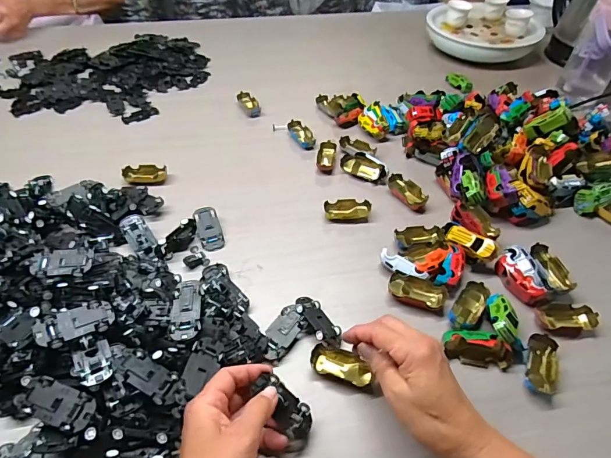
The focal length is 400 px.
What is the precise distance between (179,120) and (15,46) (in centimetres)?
51.0

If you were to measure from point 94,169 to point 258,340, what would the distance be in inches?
16.04

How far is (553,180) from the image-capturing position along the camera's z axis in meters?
0.564

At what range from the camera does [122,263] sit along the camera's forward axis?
454mm

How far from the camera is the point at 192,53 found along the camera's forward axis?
34.70 inches

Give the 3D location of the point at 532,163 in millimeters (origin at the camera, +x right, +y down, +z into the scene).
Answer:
(336, -97, 589)

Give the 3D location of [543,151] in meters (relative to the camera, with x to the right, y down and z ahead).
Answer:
(0.352, -0.115, 0.588)

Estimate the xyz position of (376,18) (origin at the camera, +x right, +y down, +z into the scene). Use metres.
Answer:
(0.174, -0.518, 0.977)

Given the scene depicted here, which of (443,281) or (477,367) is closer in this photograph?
(477,367)

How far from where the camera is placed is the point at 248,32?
937mm

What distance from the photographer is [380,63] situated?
35.37 inches

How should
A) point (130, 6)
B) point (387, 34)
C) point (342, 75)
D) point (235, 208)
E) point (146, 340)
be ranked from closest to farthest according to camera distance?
point (146, 340) < point (235, 208) < point (342, 75) < point (387, 34) < point (130, 6)

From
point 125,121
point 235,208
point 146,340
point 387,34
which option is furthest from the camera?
point 387,34

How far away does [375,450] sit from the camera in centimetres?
35.2

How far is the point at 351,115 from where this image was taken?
70.2 centimetres

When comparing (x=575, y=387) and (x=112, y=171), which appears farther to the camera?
(x=112, y=171)

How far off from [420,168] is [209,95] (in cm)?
43.0

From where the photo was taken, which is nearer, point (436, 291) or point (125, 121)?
point (436, 291)

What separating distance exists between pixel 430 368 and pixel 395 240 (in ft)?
0.733

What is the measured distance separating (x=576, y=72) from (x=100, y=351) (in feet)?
2.986

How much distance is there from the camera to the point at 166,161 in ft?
2.096

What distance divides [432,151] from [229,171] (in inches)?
12.81

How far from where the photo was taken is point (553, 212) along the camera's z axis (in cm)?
57.2
